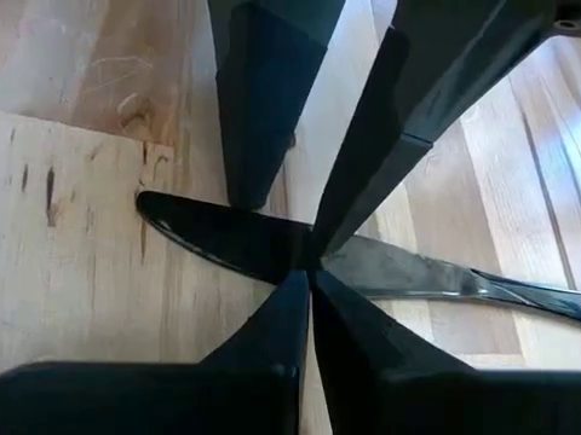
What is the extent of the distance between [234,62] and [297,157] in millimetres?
49

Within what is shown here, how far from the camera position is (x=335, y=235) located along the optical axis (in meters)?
0.112

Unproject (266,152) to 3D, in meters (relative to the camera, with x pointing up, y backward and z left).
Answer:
(0.020, -0.121, 0.007)

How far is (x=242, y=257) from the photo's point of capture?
0.392 ft

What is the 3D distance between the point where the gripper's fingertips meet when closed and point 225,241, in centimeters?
3.0

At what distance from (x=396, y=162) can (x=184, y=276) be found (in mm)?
67

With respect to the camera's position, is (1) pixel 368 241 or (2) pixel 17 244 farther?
(1) pixel 368 241

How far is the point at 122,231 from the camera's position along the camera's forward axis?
11.1cm

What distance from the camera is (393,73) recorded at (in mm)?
83

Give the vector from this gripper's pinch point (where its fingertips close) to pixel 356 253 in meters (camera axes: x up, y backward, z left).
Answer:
(0.008, -0.027, -0.017)

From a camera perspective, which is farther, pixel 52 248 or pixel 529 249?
pixel 529 249

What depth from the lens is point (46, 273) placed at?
99mm

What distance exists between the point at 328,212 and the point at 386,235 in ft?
0.145

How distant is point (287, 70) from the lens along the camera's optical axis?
0.116 metres

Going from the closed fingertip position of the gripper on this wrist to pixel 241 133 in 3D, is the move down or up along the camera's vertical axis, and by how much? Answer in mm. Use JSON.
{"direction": "up", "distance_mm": 44}

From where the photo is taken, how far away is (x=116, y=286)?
0.105 metres

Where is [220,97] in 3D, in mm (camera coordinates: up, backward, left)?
(35, -112, 20)

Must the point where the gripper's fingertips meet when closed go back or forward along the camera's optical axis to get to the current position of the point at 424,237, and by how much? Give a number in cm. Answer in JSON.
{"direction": "forward", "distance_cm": 4.3}

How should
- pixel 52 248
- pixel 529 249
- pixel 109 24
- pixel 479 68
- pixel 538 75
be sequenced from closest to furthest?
1. pixel 479 68
2. pixel 52 248
3. pixel 109 24
4. pixel 529 249
5. pixel 538 75

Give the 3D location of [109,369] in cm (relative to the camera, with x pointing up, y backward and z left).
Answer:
(-1.3, -3.3, 1.6)

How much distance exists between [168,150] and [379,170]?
0.068 metres

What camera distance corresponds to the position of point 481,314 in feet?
0.497

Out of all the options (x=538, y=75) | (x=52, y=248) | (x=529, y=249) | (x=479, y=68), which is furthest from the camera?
(x=538, y=75)

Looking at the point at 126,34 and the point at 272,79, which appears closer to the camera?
the point at 272,79

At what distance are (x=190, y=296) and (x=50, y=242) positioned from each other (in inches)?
1.60

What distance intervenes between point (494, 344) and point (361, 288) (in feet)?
0.197

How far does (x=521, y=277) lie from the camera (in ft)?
0.542
